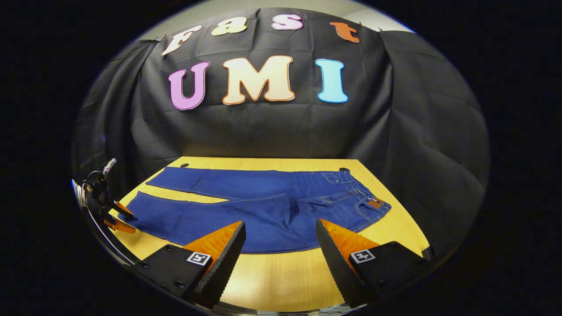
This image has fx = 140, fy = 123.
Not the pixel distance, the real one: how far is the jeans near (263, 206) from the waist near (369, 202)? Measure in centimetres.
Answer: Straight line: 32 centimetres.
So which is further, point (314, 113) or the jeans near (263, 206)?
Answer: The farther one is point (314, 113).
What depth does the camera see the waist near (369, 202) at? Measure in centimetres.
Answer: 36 centimetres from the camera.
